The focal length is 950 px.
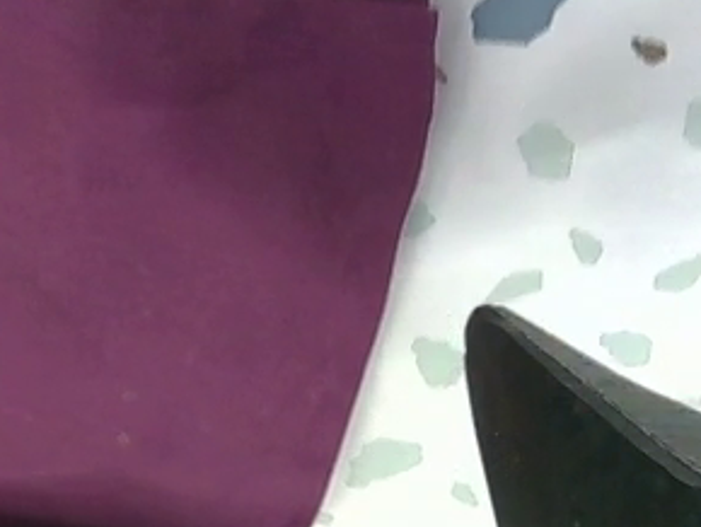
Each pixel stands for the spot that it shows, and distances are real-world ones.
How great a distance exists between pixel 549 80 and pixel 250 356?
0.085 metres

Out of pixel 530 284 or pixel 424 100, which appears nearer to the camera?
pixel 424 100

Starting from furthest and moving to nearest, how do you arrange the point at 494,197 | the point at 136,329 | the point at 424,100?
1. the point at 136,329
2. the point at 494,197
3. the point at 424,100

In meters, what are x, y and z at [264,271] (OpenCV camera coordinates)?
(-0.018, 0.002, 0.191)

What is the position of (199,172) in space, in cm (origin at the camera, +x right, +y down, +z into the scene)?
(-2.9, -1.7, 17.9)

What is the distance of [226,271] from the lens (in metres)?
0.193

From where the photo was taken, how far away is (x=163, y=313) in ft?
0.657

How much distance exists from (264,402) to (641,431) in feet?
0.403

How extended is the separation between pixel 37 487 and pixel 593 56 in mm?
166

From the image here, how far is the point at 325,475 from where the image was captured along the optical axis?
0.723 feet

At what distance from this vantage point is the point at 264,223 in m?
0.185

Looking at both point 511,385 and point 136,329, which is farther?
point 136,329

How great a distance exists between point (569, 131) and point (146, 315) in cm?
9.4

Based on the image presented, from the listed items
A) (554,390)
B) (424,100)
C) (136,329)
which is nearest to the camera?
(554,390)

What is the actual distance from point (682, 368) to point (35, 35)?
141mm

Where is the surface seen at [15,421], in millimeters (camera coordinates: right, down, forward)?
(-80, 38, 222)

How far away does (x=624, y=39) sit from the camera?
0.524 ft

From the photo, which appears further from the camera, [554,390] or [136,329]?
[136,329]

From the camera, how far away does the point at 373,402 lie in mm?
211

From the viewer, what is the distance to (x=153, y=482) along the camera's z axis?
0.228m

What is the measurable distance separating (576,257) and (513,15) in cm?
5.0

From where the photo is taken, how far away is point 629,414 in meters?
0.104

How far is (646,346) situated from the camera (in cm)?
19.6
